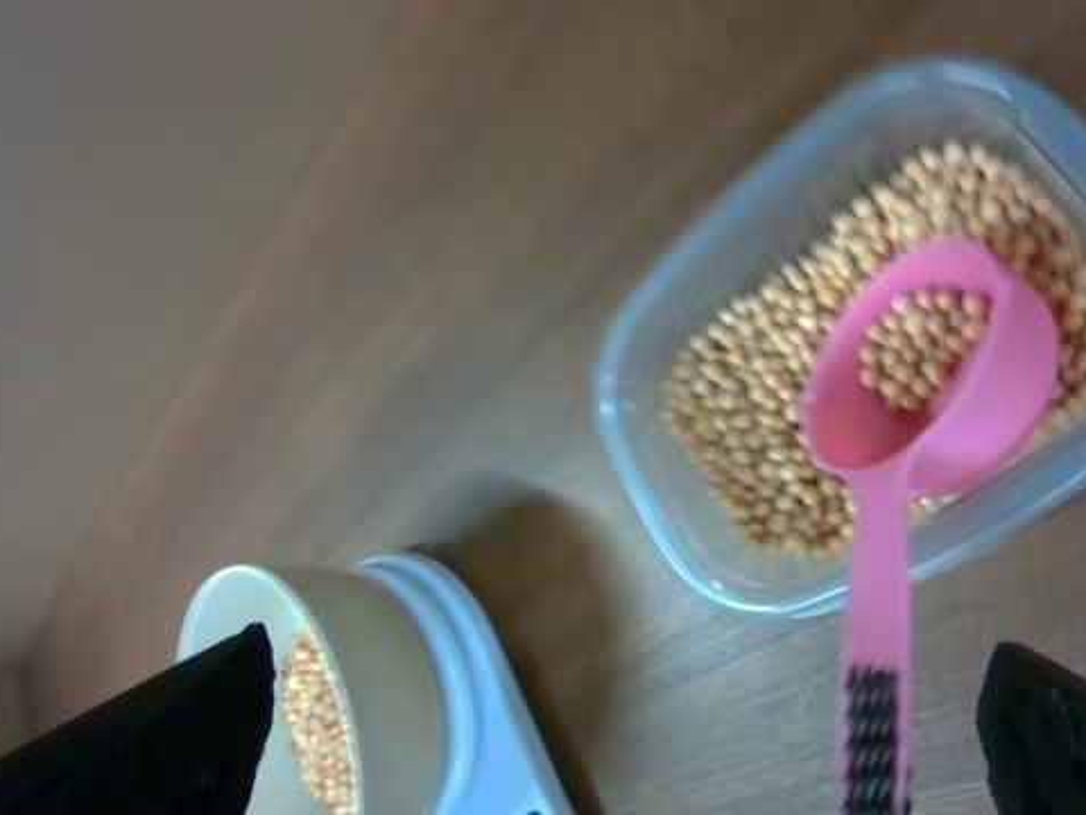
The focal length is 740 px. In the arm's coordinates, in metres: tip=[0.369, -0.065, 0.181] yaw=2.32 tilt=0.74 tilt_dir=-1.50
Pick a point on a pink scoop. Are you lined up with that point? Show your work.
Pink scoop: pixel (903, 456)
Where the gripper would land if it went straight down: (873, 552)
Offset right in the image ≈ 0.003 m
Offset up in the image ≈ 0.023 m
Image right, in the arm's axes = (cos(yaw), sin(yaw)) = (cos(2.32), sin(2.32)) = (-0.681, 0.732)
Image up, in the arm's axes = (-sin(yaw), cos(yaw)) = (-0.732, -0.681)
Move = offset right × image right + offset up × image up = 0.003 × (-0.681, 0.732) + 0.023 × (-0.732, -0.681) = (-0.019, -0.013) m
Goal = tip + move = (0.369, -0.065) + (-0.019, -0.013) = (0.350, -0.078) m
Distance to move = √((-0.019)² + (-0.013)²) = 0.023 m
Lined up (within 0.02 m)? 0.023 ≥ 0.02, so no
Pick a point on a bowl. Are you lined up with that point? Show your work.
Bowl: pixel (931, 100)
Where the gripper would land if it went straight down: (873, 552)
Offset right in the image ≈ 0.008 m
Offset up in the image ≈ 0.116 m
Image right, in the arm's axes = (cos(yaw), sin(yaw)) = (cos(2.32), sin(2.32)) = (-0.681, 0.732)
Image up, in the arm's axes = (-sin(yaw), cos(yaw)) = (-0.732, -0.681)
Move = offset right × image right + offset up × image up = 0.008 × (-0.681, 0.732) + 0.116 × (-0.732, -0.681) = (-0.090, -0.073) m
Goal = tip + move = (0.369, -0.065) + (-0.090, -0.073) = (0.279, -0.138) m
Distance to move = √((-0.090)² + (-0.073)²) = 0.116 m
Lined up (within 0.02 m)? 0.116 ≥ 0.02, so no
